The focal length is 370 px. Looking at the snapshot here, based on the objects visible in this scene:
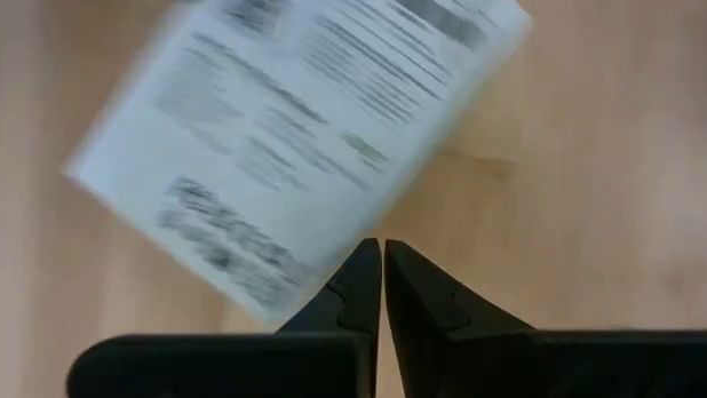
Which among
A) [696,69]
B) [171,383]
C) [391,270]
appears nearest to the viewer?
[171,383]

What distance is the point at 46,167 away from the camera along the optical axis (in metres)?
0.128

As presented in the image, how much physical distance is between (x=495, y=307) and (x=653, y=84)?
0.100 m

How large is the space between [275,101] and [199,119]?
0.080 ft

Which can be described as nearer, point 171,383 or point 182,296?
point 171,383

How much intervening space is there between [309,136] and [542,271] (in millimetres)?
85

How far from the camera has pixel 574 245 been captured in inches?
4.62

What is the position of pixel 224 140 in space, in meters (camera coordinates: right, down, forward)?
(-0.039, -0.018, 0.112)

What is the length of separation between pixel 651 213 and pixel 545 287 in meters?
0.040

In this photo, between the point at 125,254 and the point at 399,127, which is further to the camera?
the point at 125,254

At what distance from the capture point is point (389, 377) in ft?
0.399

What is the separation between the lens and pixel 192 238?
11.4 centimetres

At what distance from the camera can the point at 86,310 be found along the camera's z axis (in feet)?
0.419

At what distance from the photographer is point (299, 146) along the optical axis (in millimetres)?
109

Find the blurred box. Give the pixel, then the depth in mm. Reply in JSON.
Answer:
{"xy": [298, 127], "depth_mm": 109}

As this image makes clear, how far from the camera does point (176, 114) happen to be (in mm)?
112

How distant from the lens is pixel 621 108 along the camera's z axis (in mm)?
116

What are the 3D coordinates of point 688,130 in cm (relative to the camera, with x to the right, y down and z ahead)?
(10.4, -2.1, 11.5)
